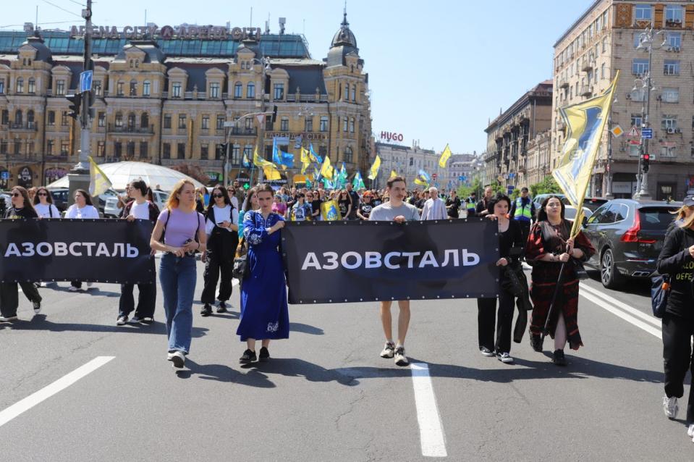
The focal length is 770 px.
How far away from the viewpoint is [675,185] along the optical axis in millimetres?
63938

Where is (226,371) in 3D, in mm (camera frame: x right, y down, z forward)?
(-1143, 1339, 7289)

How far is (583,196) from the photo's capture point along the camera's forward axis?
7.89 meters

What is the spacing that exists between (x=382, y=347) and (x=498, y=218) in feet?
6.34

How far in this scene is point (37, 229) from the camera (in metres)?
10.4

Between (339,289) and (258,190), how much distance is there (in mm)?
1371

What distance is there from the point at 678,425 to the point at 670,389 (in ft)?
0.86

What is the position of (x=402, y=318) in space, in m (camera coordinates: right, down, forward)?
(0.57, 0.91, 7.89)

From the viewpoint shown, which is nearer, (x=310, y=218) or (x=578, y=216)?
(x=578, y=216)

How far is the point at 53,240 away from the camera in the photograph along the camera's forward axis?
1038cm

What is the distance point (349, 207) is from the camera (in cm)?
2439

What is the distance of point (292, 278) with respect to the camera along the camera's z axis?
8.03m

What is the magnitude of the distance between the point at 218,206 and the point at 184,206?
360 cm

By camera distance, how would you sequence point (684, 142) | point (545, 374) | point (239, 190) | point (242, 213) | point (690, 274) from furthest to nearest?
point (684, 142) > point (239, 190) > point (242, 213) > point (545, 374) > point (690, 274)

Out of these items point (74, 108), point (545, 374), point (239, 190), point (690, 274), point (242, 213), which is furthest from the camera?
point (239, 190)

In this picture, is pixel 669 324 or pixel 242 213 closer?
pixel 669 324

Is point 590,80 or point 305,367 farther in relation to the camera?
point 590,80

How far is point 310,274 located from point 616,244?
8093 millimetres

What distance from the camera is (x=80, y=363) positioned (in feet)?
24.7

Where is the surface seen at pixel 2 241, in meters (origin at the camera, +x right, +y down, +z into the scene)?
(-4.60, 0.14, 10.23)

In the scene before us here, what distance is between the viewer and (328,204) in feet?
83.6

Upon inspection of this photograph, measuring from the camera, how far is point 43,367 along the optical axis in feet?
24.0

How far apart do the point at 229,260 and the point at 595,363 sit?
5618mm
